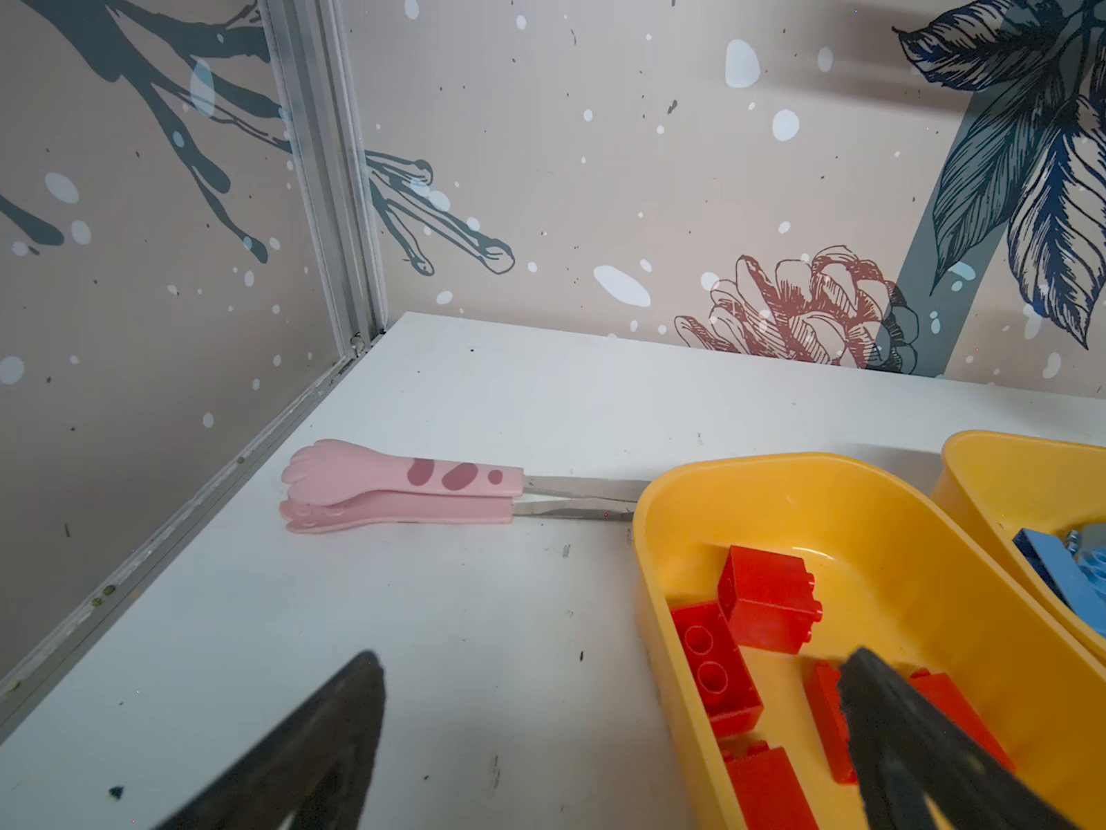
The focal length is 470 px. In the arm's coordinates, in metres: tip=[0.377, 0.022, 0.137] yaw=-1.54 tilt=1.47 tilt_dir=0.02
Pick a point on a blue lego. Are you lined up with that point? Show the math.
Blue lego: at (1044, 551)
Spot straight below the gripper: below the picture
Offset right in the picture ~ 0.261 m
Offset up in the picture ~ 0.127 m
Picture right, in the arm's axes = (cos(yaw), sin(yaw)) = (cos(-1.54), sin(-1.54)) = (0.031, -1.000)
Picture up, in the arm's axes = (-sin(yaw), cos(yaw)) = (1.000, 0.031)
Move = offset right * picture right + offset up * picture up = 0.261 * (0.031, -1.000) + 0.127 * (1.000, 0.031) = (0.135, -0.257) m
Goal = tip + move = (0.377, 0.022) + (0.135, -0.257) = (0.512, -0.235) m
Length of the move = sqrt(0.135**2 + (-0.257)**2) = 0.290 m
Lined up (within 0.02 m)? 0.290 >= 0.02, so no
